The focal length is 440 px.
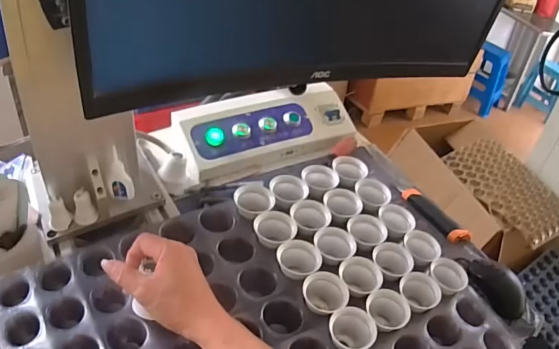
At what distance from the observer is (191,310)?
38.2 centimetres

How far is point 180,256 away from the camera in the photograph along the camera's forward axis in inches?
16.16

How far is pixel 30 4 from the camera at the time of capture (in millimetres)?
361

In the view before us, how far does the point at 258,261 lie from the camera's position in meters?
0.517

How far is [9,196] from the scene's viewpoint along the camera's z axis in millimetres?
481

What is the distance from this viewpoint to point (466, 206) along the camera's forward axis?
4.861 ft

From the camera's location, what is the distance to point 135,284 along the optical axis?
0.391 meters

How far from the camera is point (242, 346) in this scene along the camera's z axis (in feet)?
1.173

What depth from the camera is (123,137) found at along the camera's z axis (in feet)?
1.712
